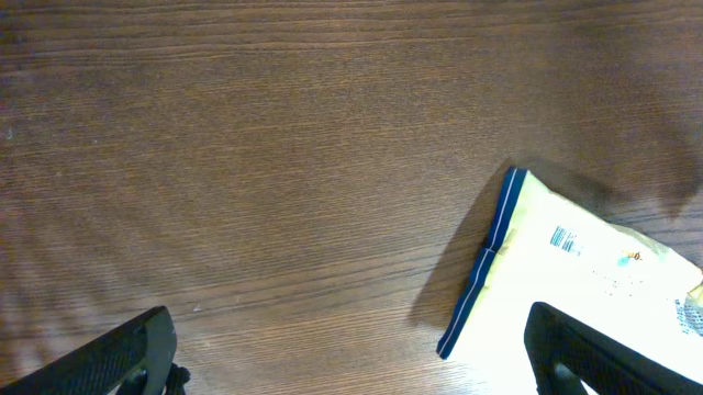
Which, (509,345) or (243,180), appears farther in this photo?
(509,345)

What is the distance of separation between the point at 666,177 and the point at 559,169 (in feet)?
0.288

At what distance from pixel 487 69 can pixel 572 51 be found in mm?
64

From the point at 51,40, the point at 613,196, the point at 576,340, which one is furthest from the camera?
the point at 613,196

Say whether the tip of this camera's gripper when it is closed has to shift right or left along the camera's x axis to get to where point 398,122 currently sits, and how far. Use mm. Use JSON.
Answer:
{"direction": "right", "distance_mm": 31}

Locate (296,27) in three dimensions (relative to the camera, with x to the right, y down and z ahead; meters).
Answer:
(-0.036, -0.107, 0.222)

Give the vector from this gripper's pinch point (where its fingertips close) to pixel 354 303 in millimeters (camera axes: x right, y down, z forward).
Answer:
(2, 40, 155)

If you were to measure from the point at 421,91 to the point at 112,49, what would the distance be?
0.192 meters

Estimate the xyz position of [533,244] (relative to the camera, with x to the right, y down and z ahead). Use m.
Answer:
(0.121, 0.031, 0.238)

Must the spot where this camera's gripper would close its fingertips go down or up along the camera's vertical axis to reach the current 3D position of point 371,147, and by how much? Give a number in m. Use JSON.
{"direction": "up", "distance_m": 0.067}

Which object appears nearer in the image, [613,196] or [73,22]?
[73,22]

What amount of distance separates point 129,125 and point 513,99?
0.823ft

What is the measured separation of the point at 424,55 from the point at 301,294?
0.591 ft

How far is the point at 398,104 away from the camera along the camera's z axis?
9.27 inches

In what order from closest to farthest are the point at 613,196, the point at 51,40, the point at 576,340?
the point at 576,340, the point at 51,40, the point at 613,196

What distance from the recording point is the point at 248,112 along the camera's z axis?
22.5 centimetres

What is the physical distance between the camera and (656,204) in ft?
0.876

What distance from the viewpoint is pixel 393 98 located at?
23.5 centimetres

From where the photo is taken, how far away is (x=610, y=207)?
26.3cm

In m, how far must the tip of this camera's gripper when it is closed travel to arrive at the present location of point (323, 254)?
0.149

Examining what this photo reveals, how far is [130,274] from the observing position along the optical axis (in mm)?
230

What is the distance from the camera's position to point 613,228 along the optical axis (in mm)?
240

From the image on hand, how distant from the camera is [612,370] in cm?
6.4

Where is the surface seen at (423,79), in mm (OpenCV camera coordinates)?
(47, -79, 235)

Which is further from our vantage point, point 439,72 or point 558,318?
point 439,72

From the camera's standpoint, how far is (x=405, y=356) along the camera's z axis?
0.852 ft

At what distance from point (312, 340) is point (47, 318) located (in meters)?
0.171
